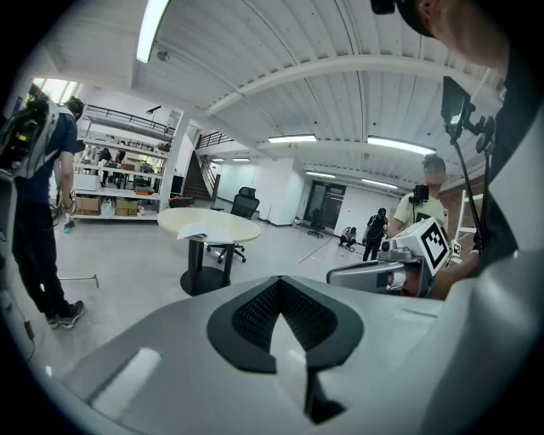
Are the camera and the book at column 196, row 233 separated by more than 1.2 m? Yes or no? No.
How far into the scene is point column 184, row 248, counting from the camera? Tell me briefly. Close to 1.80 m.
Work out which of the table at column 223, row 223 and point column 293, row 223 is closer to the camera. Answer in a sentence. The table at column 223, row 223 is closer.
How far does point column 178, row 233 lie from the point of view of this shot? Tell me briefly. 0.70 m or so.
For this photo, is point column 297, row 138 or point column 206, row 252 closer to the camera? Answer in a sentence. Point column 206, row 252 is the nearer one.
